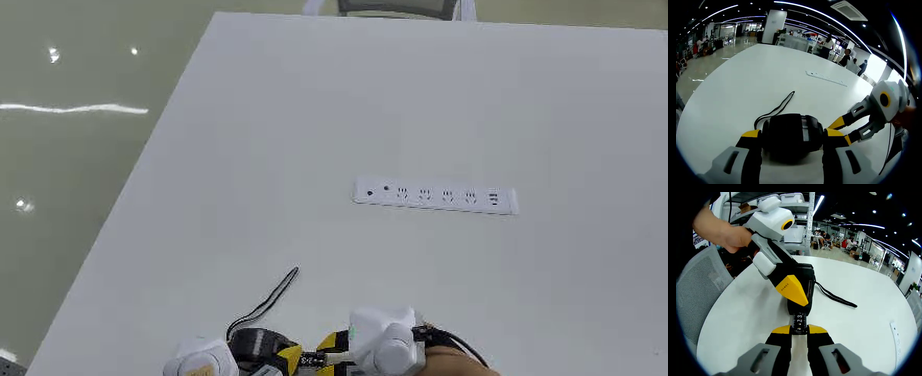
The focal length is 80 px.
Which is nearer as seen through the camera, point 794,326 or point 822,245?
point 794,326

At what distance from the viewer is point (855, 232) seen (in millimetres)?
3932

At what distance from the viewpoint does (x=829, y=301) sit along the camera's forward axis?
0.190m

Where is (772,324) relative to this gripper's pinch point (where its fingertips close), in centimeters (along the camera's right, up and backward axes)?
(-5.6, -1.0, -1.0)

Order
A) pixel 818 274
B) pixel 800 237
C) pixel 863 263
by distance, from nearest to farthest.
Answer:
pixel 818 274 → pixel 800 237 → pixel 863 263

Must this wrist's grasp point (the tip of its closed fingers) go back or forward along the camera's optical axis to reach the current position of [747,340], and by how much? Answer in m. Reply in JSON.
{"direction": "back", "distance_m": 0.027}

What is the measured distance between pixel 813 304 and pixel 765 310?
0.107 meters

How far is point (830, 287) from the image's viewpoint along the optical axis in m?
0.233

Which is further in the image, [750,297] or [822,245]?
[822,245]

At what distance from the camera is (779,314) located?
0.156 metres

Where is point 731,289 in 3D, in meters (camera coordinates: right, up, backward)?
(-0.231, -0.008, -0.198)

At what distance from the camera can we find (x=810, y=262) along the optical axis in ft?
1.246

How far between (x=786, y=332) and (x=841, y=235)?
652.0 centimetres

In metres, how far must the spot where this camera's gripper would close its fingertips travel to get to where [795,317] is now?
0.016

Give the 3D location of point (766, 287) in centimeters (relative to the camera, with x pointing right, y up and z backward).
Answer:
(-9.6, -0.1, -21.8)

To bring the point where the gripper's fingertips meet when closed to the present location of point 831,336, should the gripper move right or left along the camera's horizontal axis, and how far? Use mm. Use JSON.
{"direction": "right", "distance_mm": 53}

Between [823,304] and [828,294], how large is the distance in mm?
41

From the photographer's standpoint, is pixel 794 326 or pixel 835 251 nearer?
pixel 794 326

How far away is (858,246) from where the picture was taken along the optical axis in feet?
11.676

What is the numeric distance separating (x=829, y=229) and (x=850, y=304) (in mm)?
6330

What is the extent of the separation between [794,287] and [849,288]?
0.203m

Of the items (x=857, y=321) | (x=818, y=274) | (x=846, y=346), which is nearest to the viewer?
(x=846, y=346)

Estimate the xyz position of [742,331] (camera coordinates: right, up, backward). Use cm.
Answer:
(-11.4, -8.8, -11.1)

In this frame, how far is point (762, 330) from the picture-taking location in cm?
12.2

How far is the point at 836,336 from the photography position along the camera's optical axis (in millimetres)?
120

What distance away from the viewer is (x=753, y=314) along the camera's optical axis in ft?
0.480

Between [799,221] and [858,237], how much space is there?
15.847 ft
